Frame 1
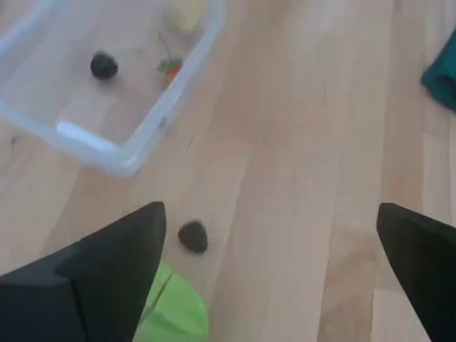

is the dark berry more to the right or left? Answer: left
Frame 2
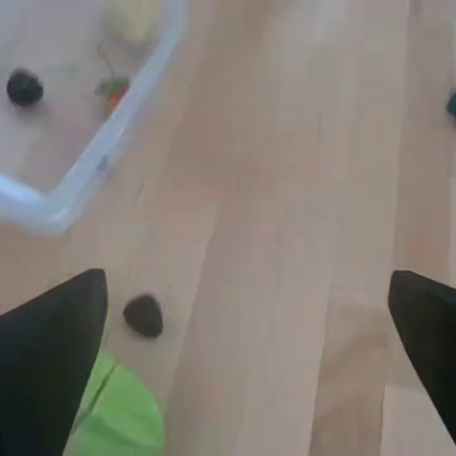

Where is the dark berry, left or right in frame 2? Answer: left
